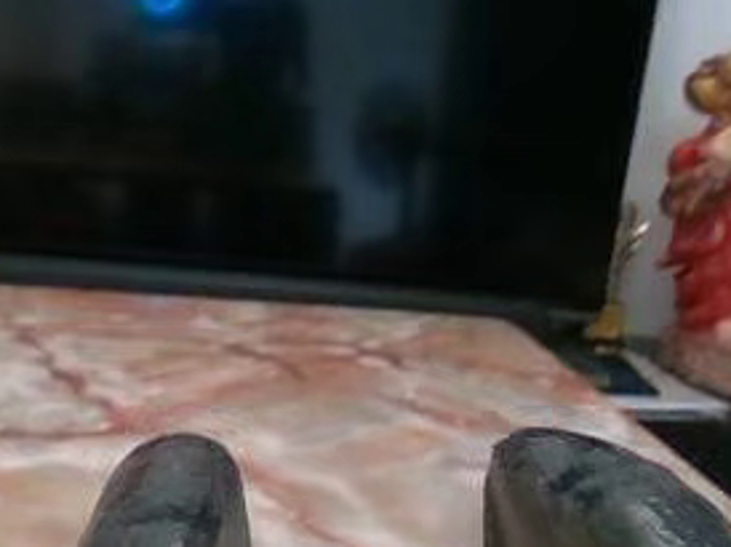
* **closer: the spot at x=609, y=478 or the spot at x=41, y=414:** The spot at x=609, y=478
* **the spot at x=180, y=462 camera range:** 4 in
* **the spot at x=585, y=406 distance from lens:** 26 in
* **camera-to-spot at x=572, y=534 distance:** 3 in
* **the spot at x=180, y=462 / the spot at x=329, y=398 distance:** 21 in
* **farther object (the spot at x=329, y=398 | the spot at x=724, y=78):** The spot at x=724, y=78
